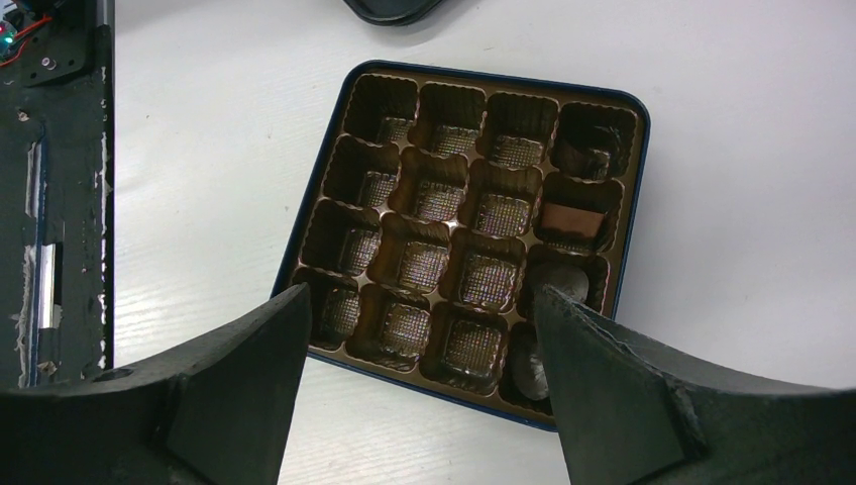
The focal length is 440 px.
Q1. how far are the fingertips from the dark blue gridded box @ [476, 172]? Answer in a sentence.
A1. The separation between the fingertips and the dark blue gridded box measures 5.3 inches.

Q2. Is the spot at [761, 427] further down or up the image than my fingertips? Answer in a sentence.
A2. The spot at [761, 427] is further down in the image.

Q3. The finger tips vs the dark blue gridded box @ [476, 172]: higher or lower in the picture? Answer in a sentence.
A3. The finger tips are lower in the picture.

